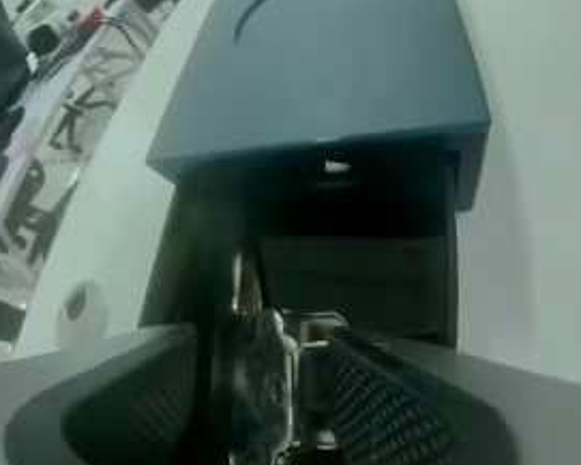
Distance from the spot at pixel 459,52 to the spot at pixel 194,13? (in inches)
16.0 inches or so.
Checking: how far is the spot at pixel 200,86 from my camera right now? (in inches)
It's roughly 6.4 inches from the lens.
What's the camera depth reading for the spot at pixel 507,86? (in inches)
Depth: 7.0 inches.
Compute the norm of the vector from the spot at pixel 485,41 to the spot at pixel 436,35. (in inches)
Estimated: 4.9 inches.
Between the spot at pixel 485,41 and the spot at pixel 80,241, what's closest to the camera?
The spot at pixel 485,41 is nearer the lens.
Where along the depth axis is the spot at pixel 459,52, counting from the camera? (in inches)
Roughly 4.3 inches.
What's the depth to the spot at pixel 194,13? (in inches)
Estimated at 14.7 inches.
If I'm looking through this camera, how far away is the spot at pixel 436,35? (in inches)
About 4.6 inches.
